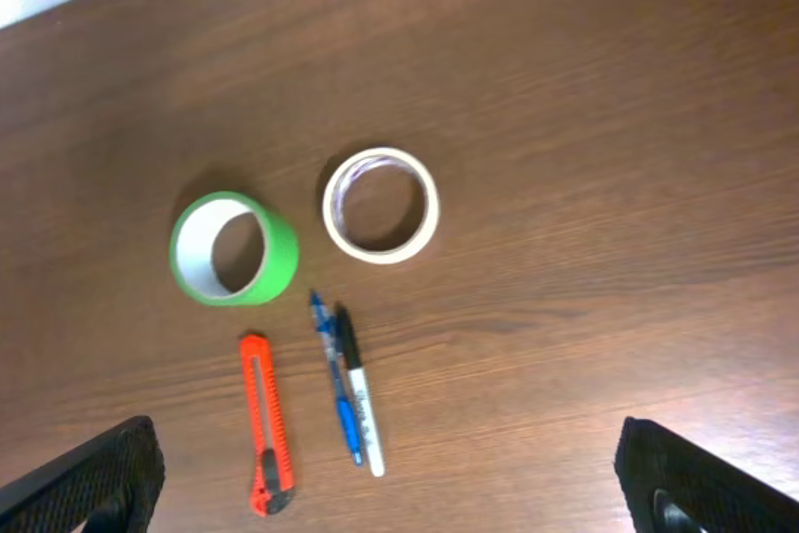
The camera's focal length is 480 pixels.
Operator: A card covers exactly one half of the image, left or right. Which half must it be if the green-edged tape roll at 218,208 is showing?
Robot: Right.
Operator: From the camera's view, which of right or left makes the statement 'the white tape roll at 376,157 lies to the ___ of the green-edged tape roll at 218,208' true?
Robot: Right.
